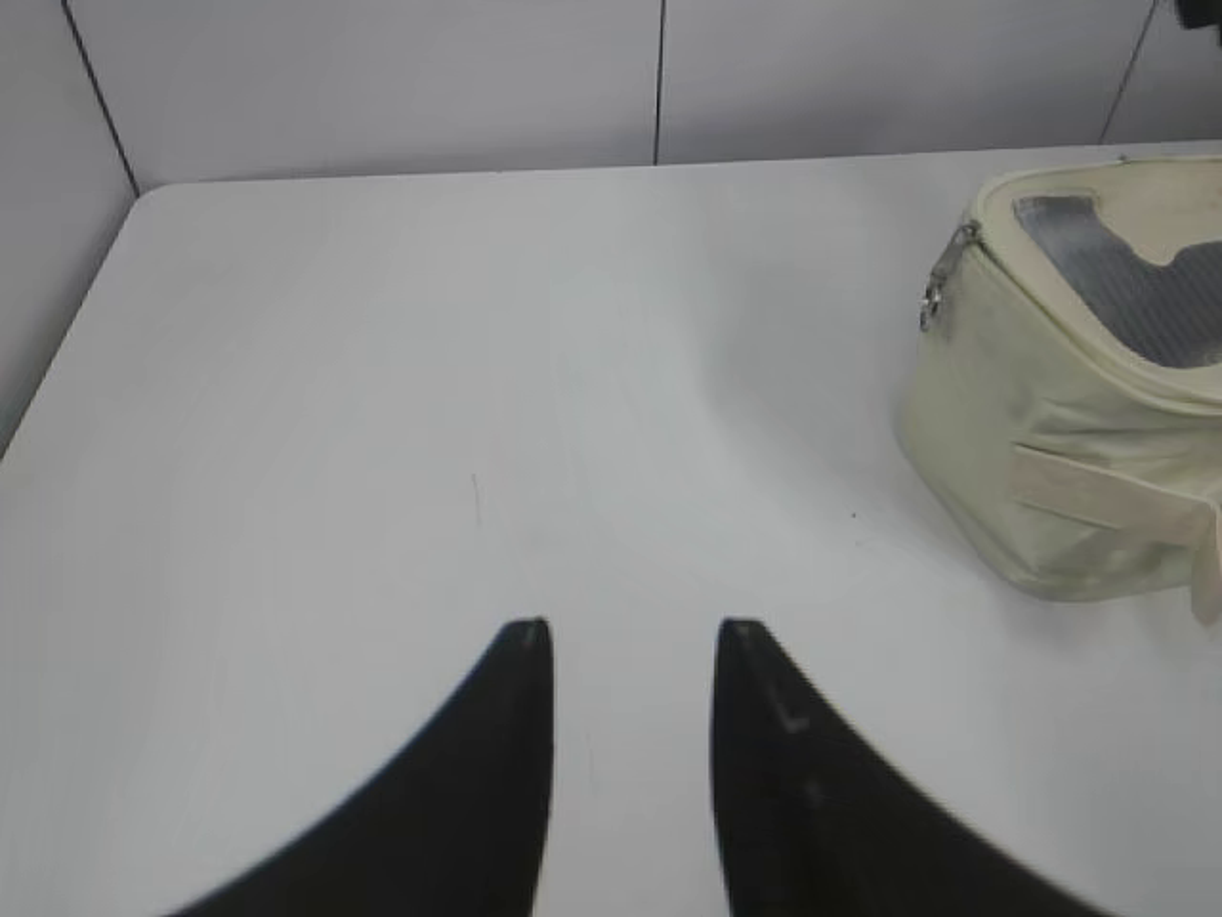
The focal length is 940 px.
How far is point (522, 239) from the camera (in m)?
0.66
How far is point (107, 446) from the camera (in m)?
0.51
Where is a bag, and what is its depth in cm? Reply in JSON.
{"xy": [1058, 419], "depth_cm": 37.6}
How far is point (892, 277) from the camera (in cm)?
62.5
